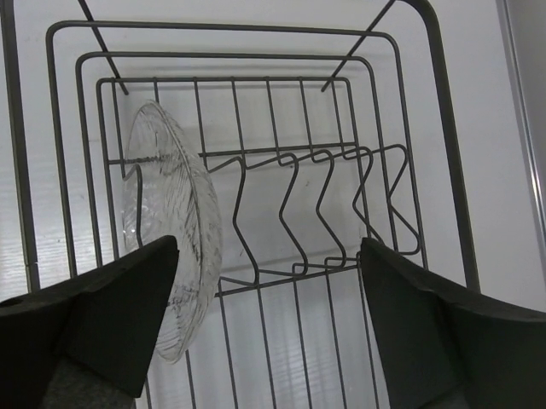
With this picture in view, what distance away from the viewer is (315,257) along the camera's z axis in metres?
0.30

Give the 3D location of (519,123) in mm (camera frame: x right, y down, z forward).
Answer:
(305, -101, 423)

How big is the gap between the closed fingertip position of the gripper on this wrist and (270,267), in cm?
14.7

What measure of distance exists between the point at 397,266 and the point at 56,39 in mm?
298

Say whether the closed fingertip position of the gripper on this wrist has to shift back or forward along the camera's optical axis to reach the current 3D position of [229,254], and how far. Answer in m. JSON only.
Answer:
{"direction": "forward", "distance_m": 0.133}

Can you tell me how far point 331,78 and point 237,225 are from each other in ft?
0.53

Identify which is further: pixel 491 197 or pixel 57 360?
pixel 491 197

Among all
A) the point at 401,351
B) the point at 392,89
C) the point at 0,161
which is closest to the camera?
the point at 401,351

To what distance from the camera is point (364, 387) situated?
308 millimetres

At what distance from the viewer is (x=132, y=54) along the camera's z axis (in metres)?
0.23

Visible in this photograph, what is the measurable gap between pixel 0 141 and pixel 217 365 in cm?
23.6

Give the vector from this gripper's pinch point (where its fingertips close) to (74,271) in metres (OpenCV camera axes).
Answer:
(-0.116, 0.022, 0.048)

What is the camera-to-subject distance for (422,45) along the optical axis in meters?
0.36

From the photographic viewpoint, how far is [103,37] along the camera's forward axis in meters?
0.27

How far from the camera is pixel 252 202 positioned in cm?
29.1

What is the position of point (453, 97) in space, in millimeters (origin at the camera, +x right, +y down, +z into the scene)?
(192, -116, 369)

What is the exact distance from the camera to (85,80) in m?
0.26

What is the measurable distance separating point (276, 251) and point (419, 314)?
21.4 centimetres

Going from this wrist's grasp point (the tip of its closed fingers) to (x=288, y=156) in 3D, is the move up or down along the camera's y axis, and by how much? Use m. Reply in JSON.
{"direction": "up", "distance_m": 0.060}

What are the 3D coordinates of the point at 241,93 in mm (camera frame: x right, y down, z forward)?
(-34, -96, 295)

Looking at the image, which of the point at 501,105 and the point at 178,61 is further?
the point at 501,105

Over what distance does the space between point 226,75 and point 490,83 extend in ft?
1.02

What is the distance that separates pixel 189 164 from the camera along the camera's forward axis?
166 mm

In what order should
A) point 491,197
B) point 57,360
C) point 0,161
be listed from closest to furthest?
point 57,360 < point 0,161 < point 491,197

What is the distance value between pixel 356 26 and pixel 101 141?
265 millimetres

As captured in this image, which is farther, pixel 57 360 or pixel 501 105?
pixel 501 105

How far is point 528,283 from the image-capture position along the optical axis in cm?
38.1
